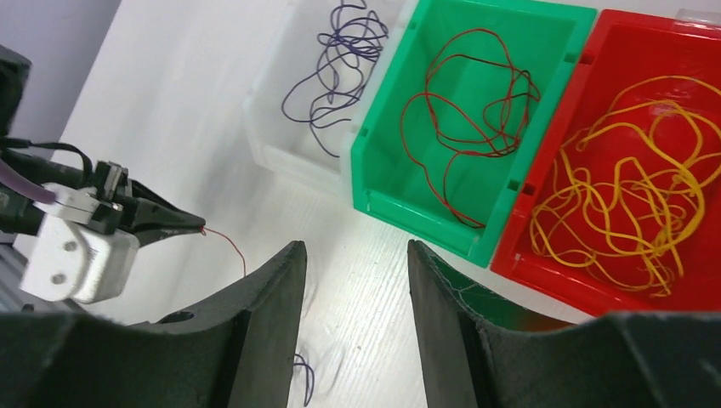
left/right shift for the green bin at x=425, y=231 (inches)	2.1 right
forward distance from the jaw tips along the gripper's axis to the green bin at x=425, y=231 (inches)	3.3
